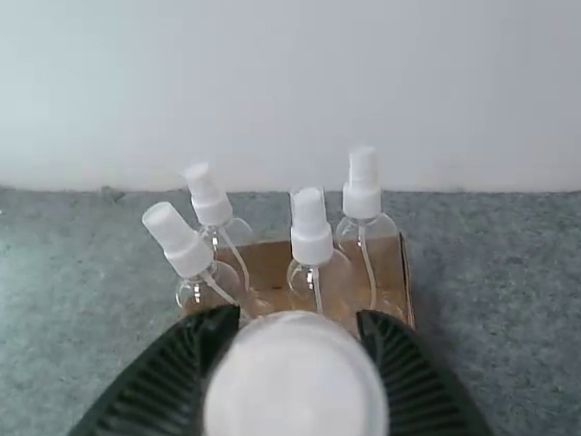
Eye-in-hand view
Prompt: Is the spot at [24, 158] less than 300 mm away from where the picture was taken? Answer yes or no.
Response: No

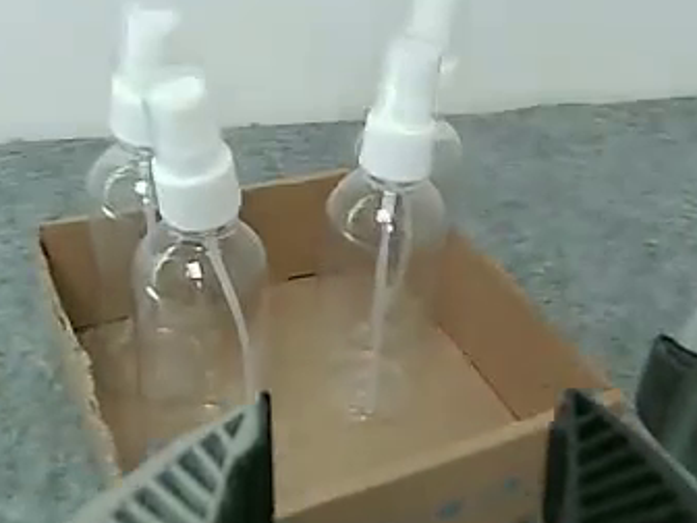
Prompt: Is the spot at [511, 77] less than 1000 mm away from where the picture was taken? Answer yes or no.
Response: Yes

